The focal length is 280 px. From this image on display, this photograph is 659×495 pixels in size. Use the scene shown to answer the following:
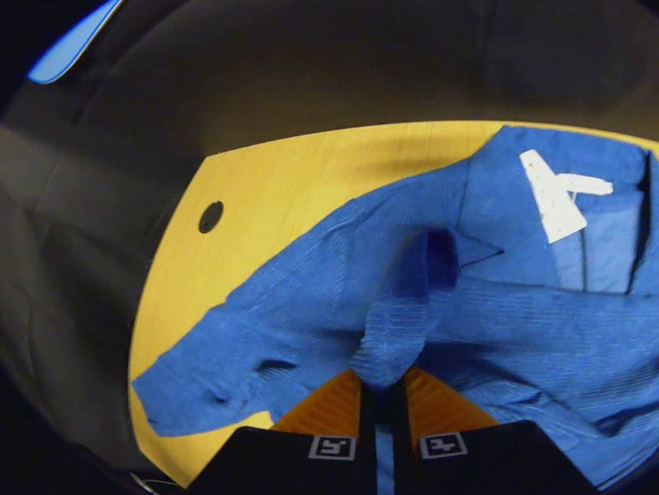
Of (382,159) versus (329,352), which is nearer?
(329,352)

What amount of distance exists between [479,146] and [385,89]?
0.112 meters

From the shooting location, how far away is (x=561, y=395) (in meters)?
0.107

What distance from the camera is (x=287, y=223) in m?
0.297

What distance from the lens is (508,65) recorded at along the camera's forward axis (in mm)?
138

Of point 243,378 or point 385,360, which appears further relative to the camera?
point 243,378

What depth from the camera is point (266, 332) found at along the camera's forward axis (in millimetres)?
249

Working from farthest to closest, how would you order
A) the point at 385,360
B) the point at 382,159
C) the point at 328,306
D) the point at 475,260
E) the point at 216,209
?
the point at 216,209 → the point at 382,159 → the point at 328,306 → the point at 475,260 → the point at 385,360

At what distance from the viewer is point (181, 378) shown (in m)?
0.290

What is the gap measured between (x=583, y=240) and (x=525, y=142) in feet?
0.370

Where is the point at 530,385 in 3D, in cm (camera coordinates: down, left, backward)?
(10.7, -13.1, -12.2)

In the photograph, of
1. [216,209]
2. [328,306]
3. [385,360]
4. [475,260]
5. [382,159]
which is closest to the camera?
[385,360]

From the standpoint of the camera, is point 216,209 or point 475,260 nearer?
point 475,260

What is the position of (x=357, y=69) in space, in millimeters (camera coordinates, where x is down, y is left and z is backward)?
(-186, -19, -199)

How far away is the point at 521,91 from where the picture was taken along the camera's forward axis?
0.527ft

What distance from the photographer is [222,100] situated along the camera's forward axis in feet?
0.892

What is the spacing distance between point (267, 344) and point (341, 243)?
13.2 cm

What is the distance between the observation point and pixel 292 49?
0.182 m

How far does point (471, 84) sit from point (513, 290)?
206mm

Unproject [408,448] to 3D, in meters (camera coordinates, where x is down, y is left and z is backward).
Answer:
(0.069, -0.021, -0.058)

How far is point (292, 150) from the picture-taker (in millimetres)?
342

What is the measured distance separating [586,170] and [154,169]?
72.7 centimetres

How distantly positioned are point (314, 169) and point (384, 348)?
0.250 meters
